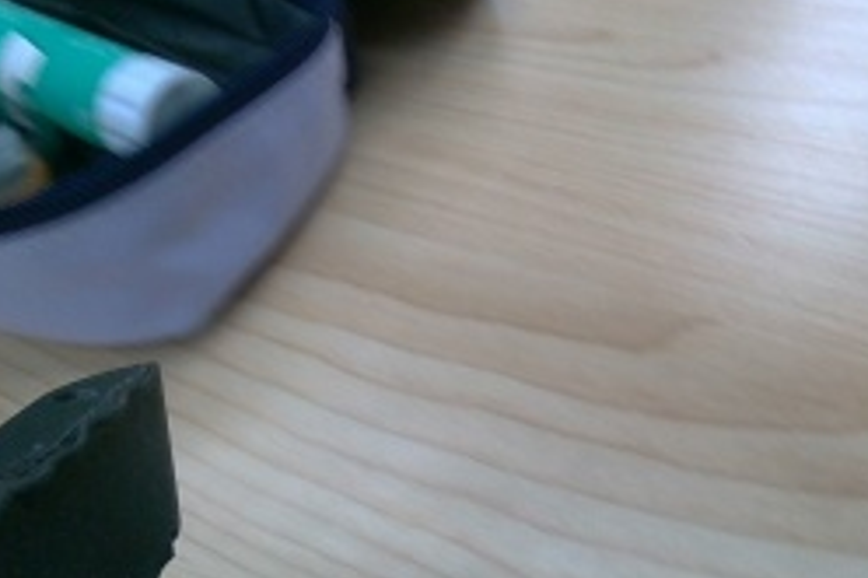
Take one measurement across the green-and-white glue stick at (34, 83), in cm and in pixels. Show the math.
Physical span ≈ 2.4 cm
Edge pixels: (22, 116), (58, 22)
Apparent span = √((58 − 22)² + (116 − 22)²) = 101 px
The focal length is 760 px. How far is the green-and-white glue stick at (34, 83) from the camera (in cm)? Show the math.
Distance = focal length × physical span ÷ apparent span = 760 × 2.4 ÷ 101 = 18.1 cm
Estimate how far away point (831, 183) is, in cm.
18.5
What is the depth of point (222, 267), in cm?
15.9
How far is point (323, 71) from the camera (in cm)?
16.9
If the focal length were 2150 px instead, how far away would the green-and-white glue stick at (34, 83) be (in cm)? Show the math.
Distance = focal length × physical span ÷ apparent span = 2150 × 2.4 ÷ 101 = 51.1 cm
